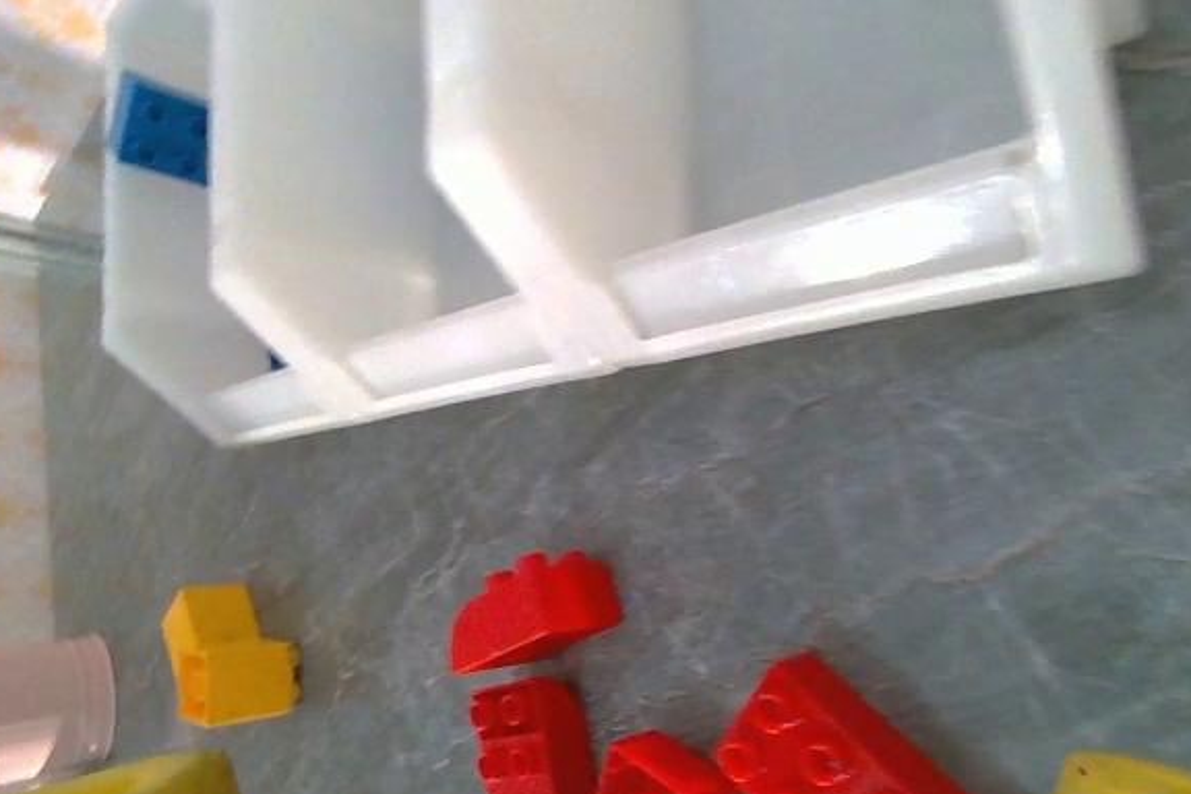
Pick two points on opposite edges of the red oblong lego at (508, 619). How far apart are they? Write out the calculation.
Actual span ≈ 5.4 cm
Edge pixels: (451, 646), (609, 573)
Apparent span = sqrt((609 - 451)^2 + (646 - 573)^2) = 174 px
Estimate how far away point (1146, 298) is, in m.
0.158
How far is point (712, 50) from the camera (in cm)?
22.5
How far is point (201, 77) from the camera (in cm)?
34.8
